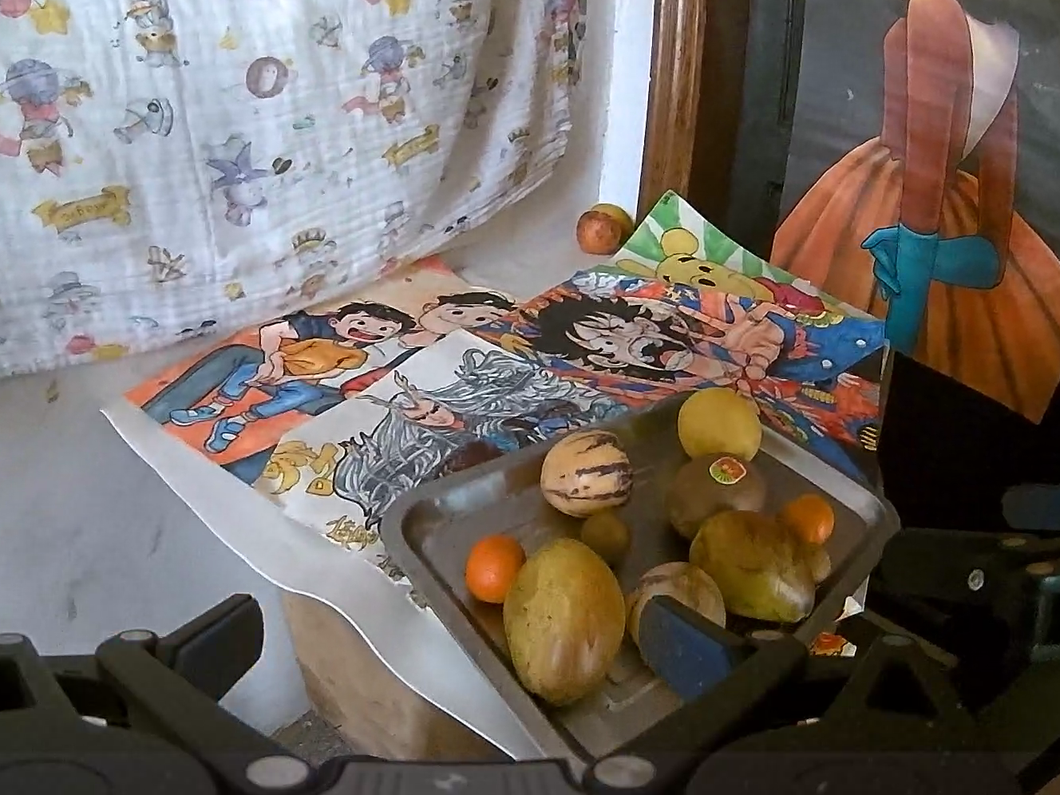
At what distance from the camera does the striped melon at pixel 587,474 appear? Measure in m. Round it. About 0.32 metres.
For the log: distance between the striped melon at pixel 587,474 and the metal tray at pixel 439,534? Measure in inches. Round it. About 3 inches.
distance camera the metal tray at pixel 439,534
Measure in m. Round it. About 0.33 metres.
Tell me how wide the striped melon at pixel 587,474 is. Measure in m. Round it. About 0.05 metres.
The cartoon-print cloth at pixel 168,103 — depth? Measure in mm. About 337 millimetres.
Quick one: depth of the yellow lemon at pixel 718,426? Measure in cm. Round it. About 37 centimetres.
